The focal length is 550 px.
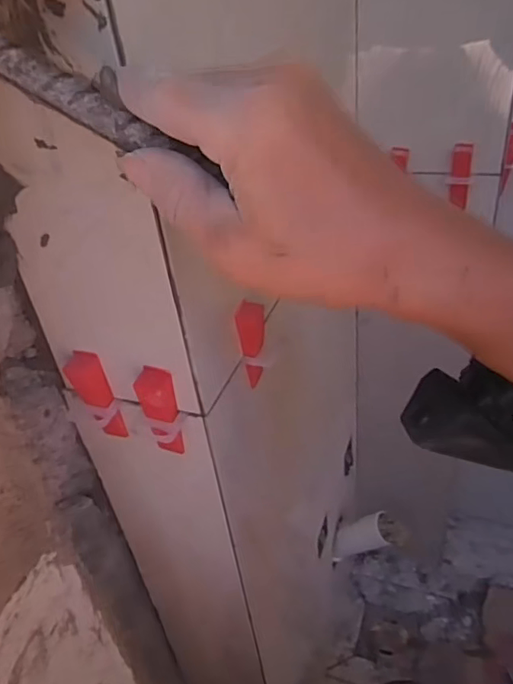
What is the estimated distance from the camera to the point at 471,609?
3.263ft

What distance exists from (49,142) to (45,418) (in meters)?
0.21

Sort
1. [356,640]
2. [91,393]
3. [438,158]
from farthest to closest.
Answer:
1. [356,640]
2. [438,158]
3. [91,393]

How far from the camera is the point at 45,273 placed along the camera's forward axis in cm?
33.4

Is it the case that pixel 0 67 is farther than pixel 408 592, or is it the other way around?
pixel 408 592

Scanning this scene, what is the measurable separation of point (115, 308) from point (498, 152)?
473mm

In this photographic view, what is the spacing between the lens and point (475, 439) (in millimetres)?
248

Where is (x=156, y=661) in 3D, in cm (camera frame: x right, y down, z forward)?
(-11.1, 35.3, 60.6)

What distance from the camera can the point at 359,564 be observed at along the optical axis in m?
1.10

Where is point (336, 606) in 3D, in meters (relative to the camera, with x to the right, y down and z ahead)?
(0.147, 0.488, 1.013)

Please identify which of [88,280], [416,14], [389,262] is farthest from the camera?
[416,14]

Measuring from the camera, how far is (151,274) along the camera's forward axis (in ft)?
0.99

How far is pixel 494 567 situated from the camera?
108.1 cm

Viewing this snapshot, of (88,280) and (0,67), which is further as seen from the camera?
(88,280)

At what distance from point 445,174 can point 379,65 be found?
13.9 centimetres

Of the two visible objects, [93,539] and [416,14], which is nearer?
[93,539]

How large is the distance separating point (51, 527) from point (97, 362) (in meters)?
0.15

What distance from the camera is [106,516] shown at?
49.0cm

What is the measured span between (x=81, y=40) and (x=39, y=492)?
300mm

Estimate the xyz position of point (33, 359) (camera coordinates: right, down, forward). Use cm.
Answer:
(-16.4, 1.3, 40.2)

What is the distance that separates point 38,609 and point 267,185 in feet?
1.29

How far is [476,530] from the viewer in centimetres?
113.2

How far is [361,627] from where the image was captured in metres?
0.99
